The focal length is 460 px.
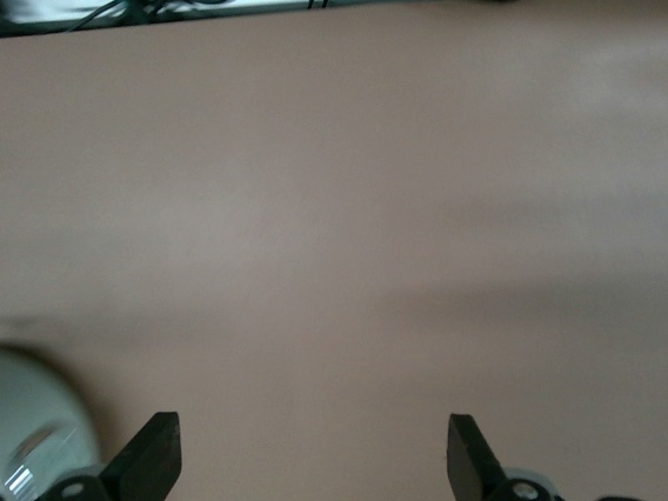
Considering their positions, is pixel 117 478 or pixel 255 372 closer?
pixel 117 478

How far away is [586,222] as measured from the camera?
1.384 ft

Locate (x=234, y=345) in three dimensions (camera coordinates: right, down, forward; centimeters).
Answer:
(-10.0, 9.5, 45.8)

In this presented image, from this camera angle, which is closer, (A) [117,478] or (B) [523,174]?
(A) [117,478]

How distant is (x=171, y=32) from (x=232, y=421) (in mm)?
392

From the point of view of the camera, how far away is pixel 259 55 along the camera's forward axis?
44.4cm

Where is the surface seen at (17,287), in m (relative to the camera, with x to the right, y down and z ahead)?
(-0.330, 0.039, 0.476)

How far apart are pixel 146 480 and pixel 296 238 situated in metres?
0.331

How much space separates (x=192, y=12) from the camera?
0.455m

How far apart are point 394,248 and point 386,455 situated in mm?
208

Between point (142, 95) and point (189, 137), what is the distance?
0.063 meters

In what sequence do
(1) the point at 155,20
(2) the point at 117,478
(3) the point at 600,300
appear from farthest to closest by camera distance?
(1) the point at 155,20 > (3) the point at 600,300 > (2) the point at 117,478

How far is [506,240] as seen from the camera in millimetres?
429

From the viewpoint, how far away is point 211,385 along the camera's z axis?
1.515ft

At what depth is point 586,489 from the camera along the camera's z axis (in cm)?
43.2

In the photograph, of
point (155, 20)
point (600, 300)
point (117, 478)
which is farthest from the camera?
point (155, 20)

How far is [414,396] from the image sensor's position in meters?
0.443

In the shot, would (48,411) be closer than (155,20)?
Yes

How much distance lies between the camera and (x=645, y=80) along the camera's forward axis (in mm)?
412

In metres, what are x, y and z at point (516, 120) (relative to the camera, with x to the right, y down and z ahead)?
(0.171, -0.121, 0.424)

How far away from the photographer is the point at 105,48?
0.458 meters

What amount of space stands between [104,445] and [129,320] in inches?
5.47

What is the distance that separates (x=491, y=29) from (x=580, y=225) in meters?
0.200
